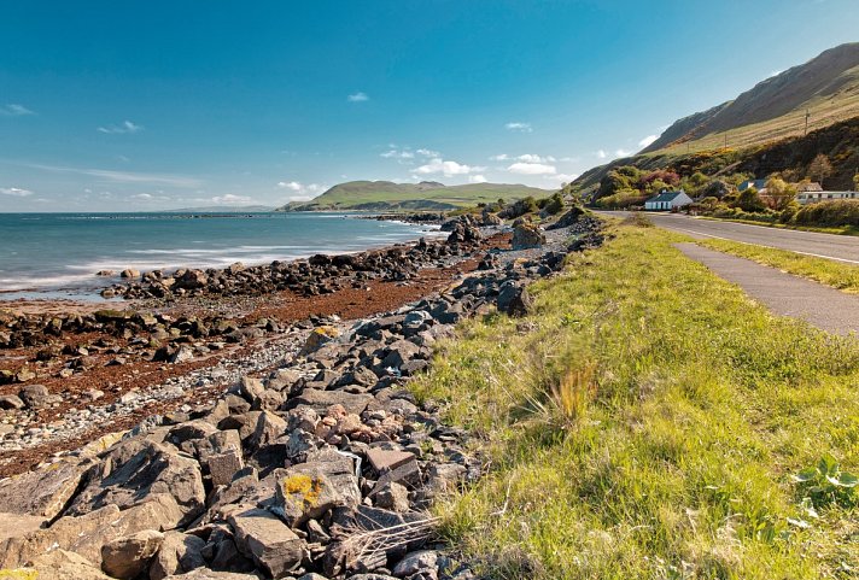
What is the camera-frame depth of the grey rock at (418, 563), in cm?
292.2
